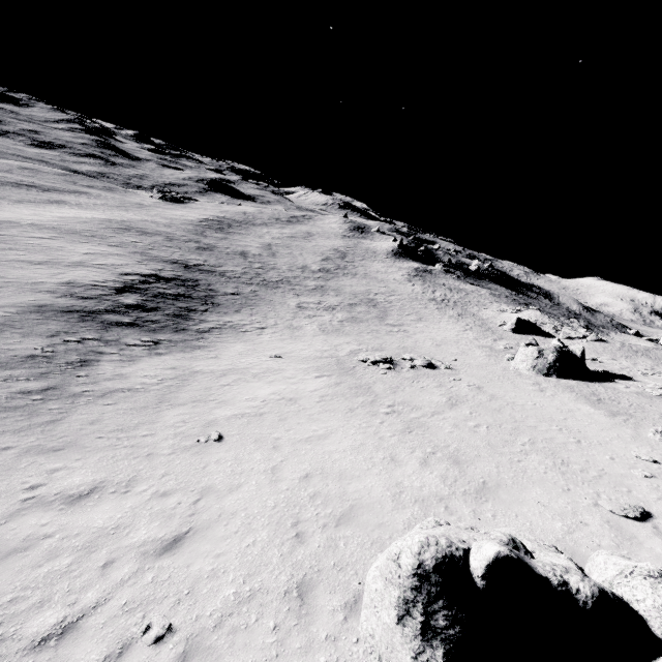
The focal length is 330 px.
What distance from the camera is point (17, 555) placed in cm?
712

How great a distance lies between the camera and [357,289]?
193ft

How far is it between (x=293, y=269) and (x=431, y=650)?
195ft

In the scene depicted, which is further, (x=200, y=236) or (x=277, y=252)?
(x=277, y=252)

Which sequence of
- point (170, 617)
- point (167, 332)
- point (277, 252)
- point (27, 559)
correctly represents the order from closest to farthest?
1. point (170, 617)
2. point (27, 559)
3. point (167, 332)
4. point (277, 252)

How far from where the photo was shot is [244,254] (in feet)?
204

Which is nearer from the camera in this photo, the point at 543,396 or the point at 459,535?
the point at 459,535

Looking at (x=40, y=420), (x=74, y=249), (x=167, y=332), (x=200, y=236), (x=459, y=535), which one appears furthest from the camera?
(x=200, y=236)

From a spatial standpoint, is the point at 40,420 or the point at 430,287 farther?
the point at 430,287

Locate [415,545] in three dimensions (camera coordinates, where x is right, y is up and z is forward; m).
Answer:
(1.35, -3.45, 5.32)

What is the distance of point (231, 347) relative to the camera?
969 inches

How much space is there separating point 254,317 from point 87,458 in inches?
952

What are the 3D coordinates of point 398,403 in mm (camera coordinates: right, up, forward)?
(3480, -3745, 17000)

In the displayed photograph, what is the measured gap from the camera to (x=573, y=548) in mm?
8055

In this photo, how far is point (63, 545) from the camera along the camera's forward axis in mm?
7520

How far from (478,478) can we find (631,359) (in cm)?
3888

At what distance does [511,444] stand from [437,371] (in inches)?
409

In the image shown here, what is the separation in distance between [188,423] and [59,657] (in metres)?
8.15

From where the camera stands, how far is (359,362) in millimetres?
24266

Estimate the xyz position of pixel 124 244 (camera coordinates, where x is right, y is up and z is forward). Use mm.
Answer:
(-26749, 11196, 42906)

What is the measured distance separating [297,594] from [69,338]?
62.0 ft

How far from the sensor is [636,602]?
5.17 metres

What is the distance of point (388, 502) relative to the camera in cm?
955
